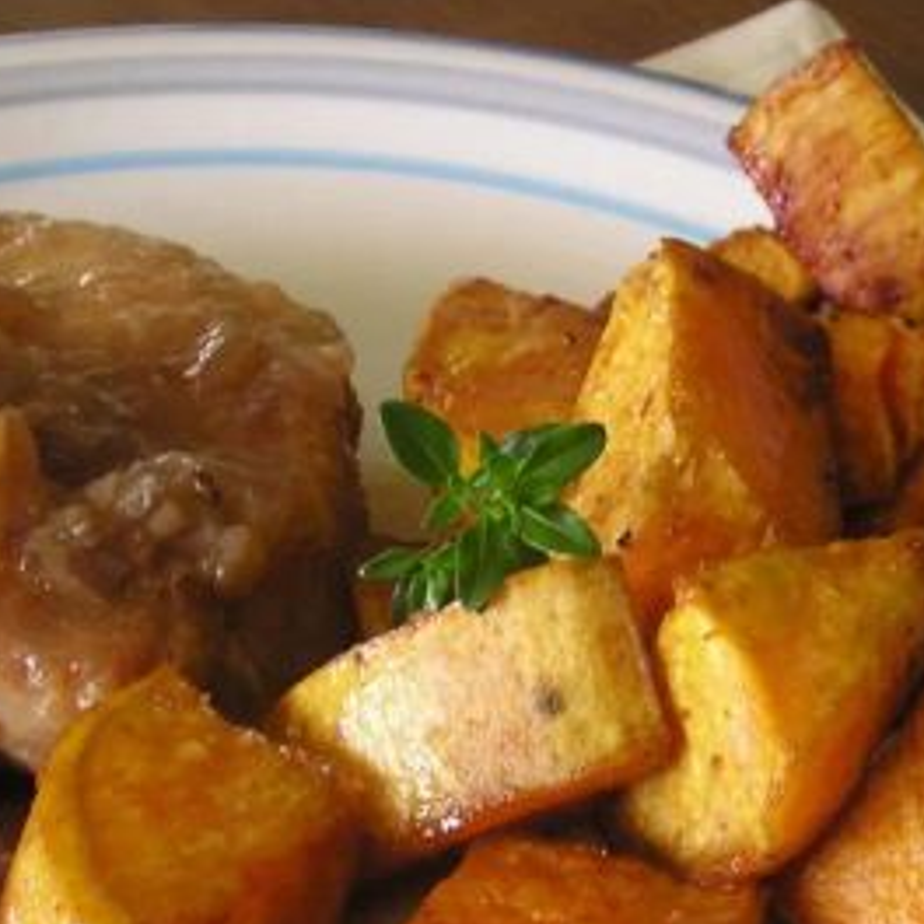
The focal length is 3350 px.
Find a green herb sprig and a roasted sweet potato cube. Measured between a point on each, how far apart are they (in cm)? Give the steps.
Green herb sprig: pixel (484, 509), depth ≈ 34.9 cm
Roasted sweet potato cube: pixel (155, 915), depth ≈ 32.7 cm
Offset across the image ≈ 5.1 cm
Depth offset = 34.9 − 32.7 = 2.2 cm
Distance = √(offset across the image² + depth offset²) = √(5.1² + 2.2²) = 5.6 cm
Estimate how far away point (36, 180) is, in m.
0.457
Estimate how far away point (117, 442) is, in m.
0.377
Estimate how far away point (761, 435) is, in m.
0.368
